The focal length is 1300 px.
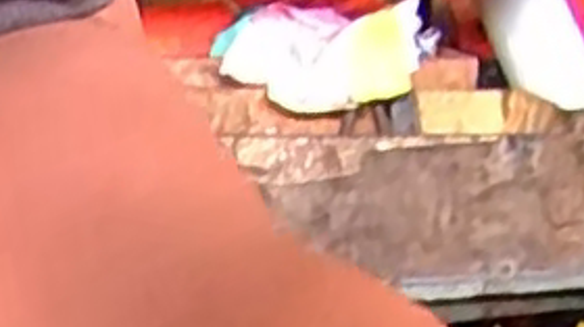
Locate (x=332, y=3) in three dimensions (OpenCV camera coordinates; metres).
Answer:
(0.042, -0.167, 1.349)

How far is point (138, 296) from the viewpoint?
15.5cm

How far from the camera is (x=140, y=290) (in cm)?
15.6

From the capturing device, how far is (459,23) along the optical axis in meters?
1.482

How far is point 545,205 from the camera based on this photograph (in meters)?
1.217

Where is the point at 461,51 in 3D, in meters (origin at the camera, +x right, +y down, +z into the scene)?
(0.188, -0.125, 1.454)

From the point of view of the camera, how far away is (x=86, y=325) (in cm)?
15.9

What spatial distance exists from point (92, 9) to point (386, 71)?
102.6 centimetres

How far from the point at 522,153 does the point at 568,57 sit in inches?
10.54

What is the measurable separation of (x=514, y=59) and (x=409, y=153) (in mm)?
308

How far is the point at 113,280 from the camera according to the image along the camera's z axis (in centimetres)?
16.1

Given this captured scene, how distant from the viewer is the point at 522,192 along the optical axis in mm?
1226

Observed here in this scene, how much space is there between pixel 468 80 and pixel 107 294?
4.185 feet

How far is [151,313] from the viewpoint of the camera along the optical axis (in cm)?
15.1

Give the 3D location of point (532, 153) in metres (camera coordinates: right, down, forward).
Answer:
(0.211, -0.009, 1.157)

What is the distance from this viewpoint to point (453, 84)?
1427 mm
